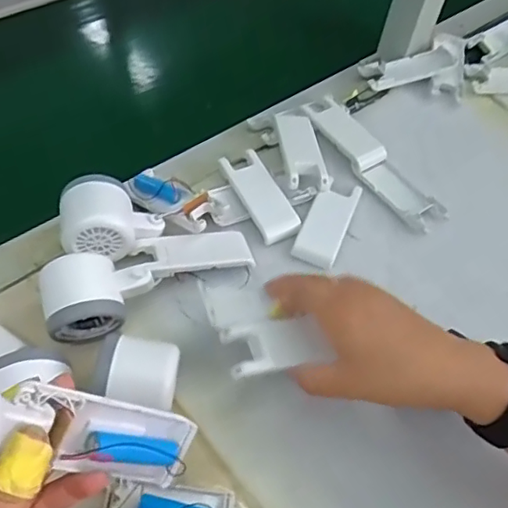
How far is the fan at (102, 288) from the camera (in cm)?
47.1
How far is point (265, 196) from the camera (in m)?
0.54
